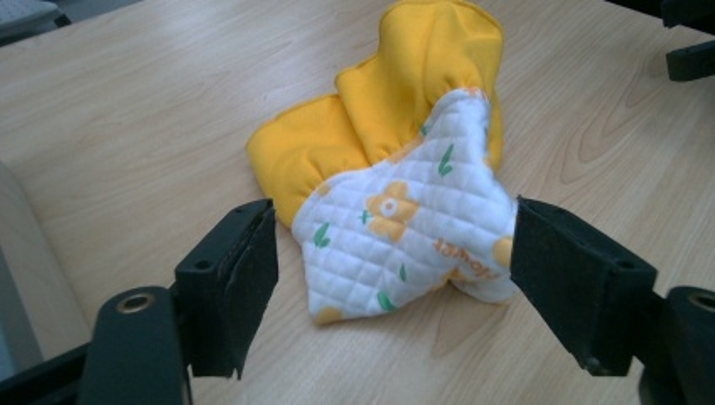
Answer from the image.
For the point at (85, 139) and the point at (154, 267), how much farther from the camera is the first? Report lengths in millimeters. ~64 millimeters
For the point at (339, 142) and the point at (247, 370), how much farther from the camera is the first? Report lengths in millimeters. ~49 millimeters
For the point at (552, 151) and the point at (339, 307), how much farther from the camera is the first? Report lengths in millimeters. ~82 millimeters
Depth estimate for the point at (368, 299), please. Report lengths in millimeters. ~183 millimeters
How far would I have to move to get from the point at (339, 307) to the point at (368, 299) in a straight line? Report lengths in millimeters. ~16 millimeters
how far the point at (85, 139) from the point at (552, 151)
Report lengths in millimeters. ~349 millimeters
